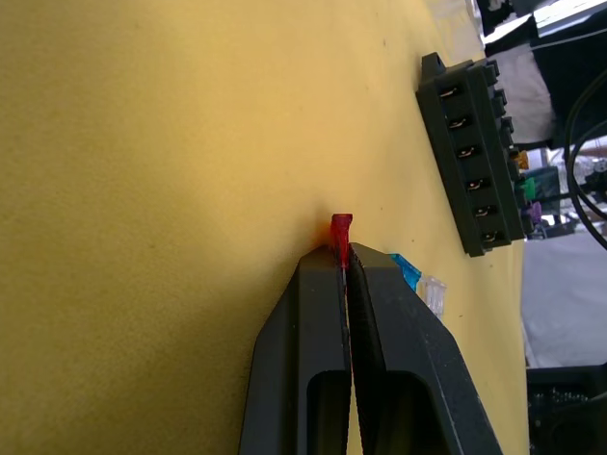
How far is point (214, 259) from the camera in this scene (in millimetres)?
68

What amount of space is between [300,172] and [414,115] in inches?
3.79

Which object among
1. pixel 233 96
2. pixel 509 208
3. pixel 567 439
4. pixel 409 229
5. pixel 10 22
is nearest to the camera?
pixel 10 22

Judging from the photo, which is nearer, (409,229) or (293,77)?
(293,77)

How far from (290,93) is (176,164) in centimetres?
4.2

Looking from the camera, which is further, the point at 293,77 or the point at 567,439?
the point at 567,439

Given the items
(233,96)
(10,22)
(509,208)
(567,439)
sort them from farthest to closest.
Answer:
(567,439)
(509,208)
(233,96)
(10,22)

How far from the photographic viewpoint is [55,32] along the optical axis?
0.05 meters

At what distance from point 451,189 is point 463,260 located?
38 millimetres

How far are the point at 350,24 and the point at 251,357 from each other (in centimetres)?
11.4

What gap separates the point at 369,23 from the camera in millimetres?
142

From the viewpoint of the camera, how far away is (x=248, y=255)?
0.243 ft

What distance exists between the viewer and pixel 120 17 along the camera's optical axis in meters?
0.06

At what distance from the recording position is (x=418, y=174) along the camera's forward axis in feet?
0.52

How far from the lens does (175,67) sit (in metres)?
0.07

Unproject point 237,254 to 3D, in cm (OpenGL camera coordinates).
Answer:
(-1.3, -0.5, -7.2)

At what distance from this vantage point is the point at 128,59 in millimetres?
61

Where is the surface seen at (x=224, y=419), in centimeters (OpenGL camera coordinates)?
(-1.3, -3.2, -6.3)

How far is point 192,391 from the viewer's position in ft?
0.20

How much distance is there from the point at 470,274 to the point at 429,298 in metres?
0.08

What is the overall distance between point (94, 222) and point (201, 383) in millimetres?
30

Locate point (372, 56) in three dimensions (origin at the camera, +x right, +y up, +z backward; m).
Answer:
(0.026, 0.064, -0.140)
